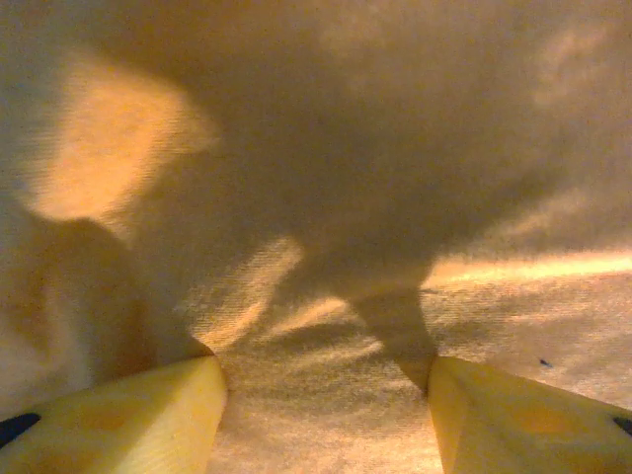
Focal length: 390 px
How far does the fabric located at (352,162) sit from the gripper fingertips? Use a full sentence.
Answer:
The Euclidean distance from the gripper fingertips to the fabric located at (352,162) is 52 mm.
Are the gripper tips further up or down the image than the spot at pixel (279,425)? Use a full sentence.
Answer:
In the image, the gripper tips appear further up.
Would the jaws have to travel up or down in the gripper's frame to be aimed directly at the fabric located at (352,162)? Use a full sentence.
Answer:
In the gripper's own frame, pointing straight at the fabric located at (352,162) requires the gripper to move up.
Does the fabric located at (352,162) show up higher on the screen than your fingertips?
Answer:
Yes.
